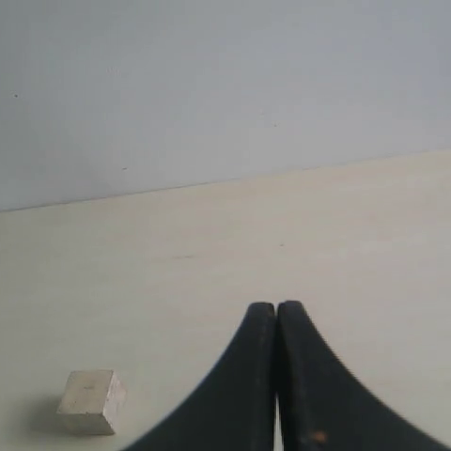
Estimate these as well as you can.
Q: Do you know how wide the small cube is (centimeters)? Say it as you would aloud.
A: five centimetres
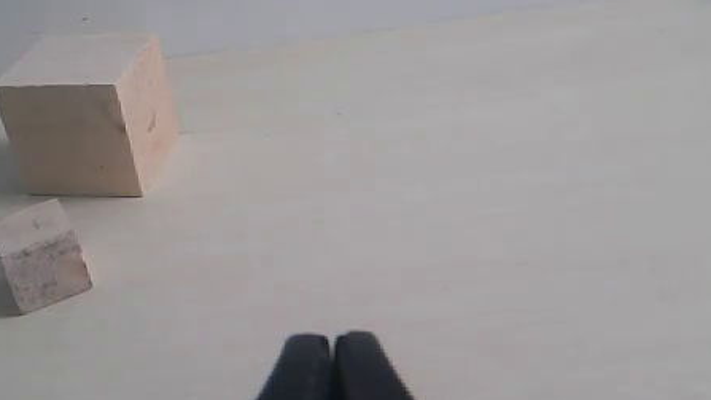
Q: Do you know how wide the large wood cube near (x=86, y=117) is (centimeters)? Say it as you would aloud.
A: eleven centimetres
